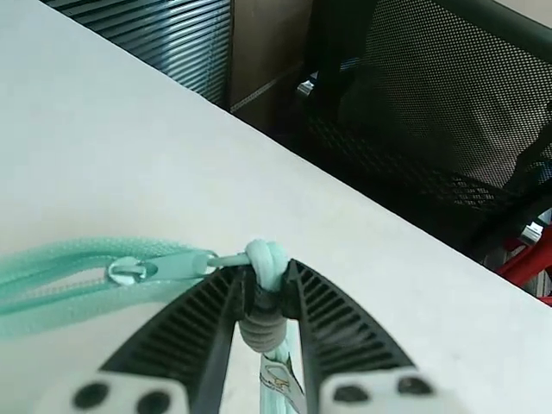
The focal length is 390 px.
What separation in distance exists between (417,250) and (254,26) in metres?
0.97

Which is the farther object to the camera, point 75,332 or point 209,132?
point 209,132

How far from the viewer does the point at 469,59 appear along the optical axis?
0.58 meters

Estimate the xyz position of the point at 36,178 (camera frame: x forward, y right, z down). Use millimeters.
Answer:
(369, -235, -28)

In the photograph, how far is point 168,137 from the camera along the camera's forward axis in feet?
1.47

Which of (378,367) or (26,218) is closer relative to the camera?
(378,367)

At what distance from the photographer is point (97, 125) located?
1.417ft

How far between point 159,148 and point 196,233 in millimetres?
121

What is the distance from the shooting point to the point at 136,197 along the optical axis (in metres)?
0.39

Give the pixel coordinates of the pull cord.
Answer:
(263, 255)

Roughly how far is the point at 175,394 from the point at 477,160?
709 mm

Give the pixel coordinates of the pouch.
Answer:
(52, 278)

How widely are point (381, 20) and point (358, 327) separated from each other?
0.63 m

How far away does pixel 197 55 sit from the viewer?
43.22 inches

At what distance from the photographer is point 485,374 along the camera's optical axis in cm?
35.4

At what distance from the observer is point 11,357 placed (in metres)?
0.27

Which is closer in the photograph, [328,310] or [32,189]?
[328,310]

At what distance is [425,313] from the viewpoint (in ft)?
1.24

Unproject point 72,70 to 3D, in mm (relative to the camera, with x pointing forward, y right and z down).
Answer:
(479, -259, -168)
